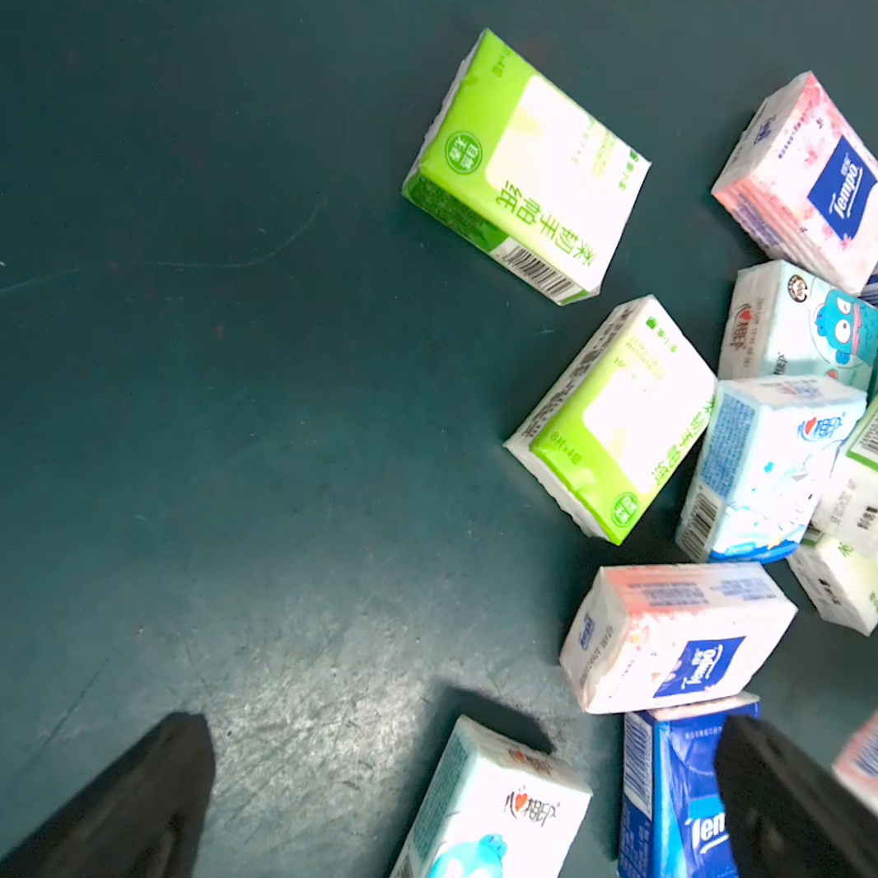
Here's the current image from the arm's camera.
(1) If pixels are streamed from the bottom row upward, does the light blue cartoon packet at x=504, y=804 arrive before the green packet at x=526, y=175?
Solution: Yes
(2) If you rotated this photo by 180 degrees, would the light blue cartoon packet at x=504, y=804 be the lower of the two, compared with the green packet at x=526, y=175?
Solution: No
